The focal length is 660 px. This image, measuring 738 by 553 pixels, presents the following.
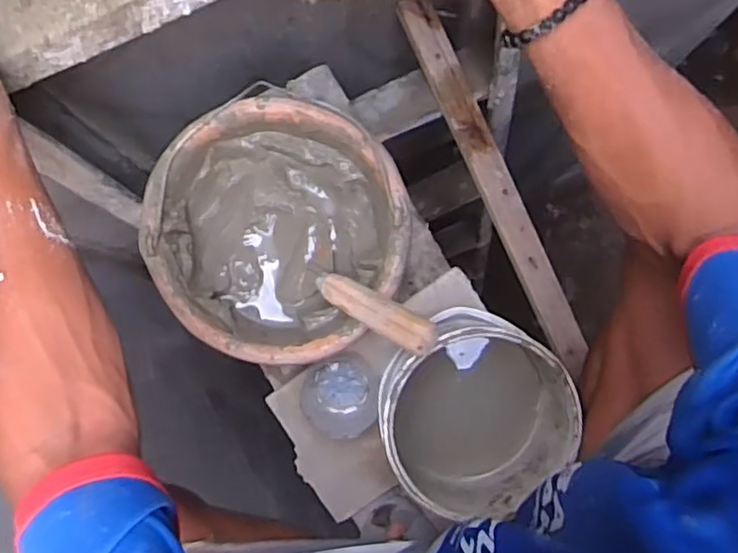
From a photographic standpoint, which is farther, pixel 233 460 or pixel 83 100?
pixel 233 460

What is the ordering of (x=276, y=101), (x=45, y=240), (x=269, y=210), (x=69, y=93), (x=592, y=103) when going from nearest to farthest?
(x=592, y=103) → (x=45, y=240) → (x=276, y=101) → (x=269, y=210) → (x=69, y=93)

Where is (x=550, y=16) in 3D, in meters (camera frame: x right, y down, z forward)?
(0.100, -0.144, 0.365)

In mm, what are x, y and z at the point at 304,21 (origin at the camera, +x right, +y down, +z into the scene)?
(-79, -310, 808)

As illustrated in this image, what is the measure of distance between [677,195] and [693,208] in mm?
13

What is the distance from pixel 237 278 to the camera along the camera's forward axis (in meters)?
0.722

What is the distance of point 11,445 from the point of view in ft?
1.250

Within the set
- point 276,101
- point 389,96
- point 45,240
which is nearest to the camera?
point 45,240

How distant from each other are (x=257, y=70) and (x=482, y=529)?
663 millimetres

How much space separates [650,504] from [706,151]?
22.5 cm

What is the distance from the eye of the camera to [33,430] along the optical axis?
38.6cm

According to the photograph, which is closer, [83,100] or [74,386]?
[74,386]

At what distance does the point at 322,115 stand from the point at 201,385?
108.1 cm

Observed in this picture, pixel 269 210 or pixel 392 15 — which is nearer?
pixel 269 210

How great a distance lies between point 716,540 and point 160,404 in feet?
3.956

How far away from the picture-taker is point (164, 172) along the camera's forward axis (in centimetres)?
64.8

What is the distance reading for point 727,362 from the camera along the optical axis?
327 millimetres

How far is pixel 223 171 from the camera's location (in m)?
0.704

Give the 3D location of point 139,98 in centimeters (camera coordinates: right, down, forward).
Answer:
(-29.3, -22.8, 85.2)

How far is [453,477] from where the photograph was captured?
2.387ft

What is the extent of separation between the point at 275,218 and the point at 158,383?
29.43 inches

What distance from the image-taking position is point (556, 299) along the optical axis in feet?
2.845

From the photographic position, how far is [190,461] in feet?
4.359
